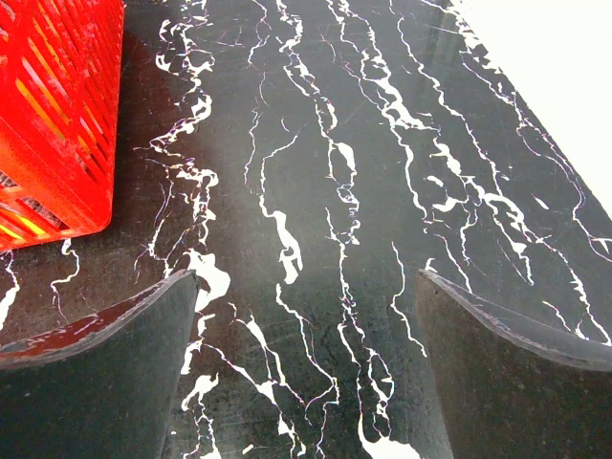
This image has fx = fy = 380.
Seen from the camera, the spot at pixel x=332, y=153 lies at a depth of eleven inches.
The range from the camera to the spot at pixel x=576, y=99 is eleven inches.
Given the spot at pixel x=285, y=203 and the spot at pixel x=23, y=54, the farther one from the lens is the spot at pixel x=285, y=203.
